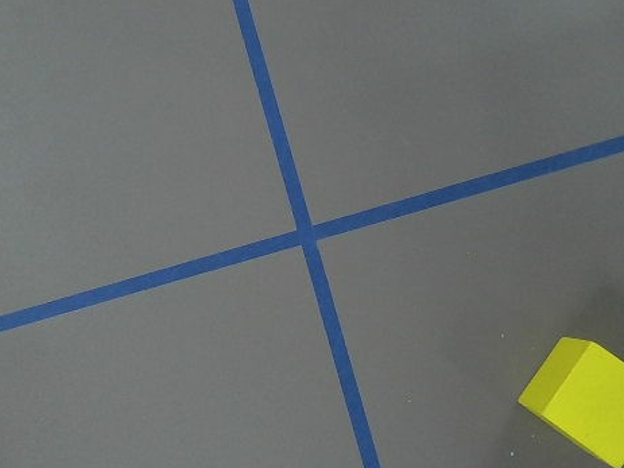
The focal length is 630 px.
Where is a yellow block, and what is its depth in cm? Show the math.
Position in the image: (596, 399)
Endpoints: (567, 436), (620, 360)
Span in pixels = √((620 - 567)² + (436 - 360)²) = 93 px
Physical span ≈ 4.9 cm
Distance from the camera = focal length × physical span / span in pixels = 630 × 4.9 / 93 = 33.2 cm
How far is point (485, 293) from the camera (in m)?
0.39
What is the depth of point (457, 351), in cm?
38.9
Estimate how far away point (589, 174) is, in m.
0.39
